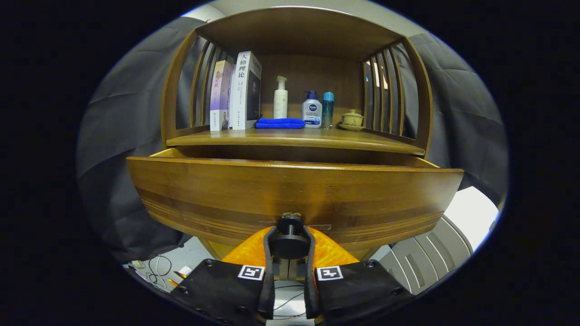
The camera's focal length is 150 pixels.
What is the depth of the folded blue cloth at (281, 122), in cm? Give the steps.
True size ≈ 13.4 cm
Edges: (256, 122), (305, 122)
Size in the image = 305 - 256 = 49 px
Distance = focal length * true size / size in the image = 150 * 13.4 / 49 = 41.0 cm
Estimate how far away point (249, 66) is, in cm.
28.1
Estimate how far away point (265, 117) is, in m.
0.523
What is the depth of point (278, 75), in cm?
45.6
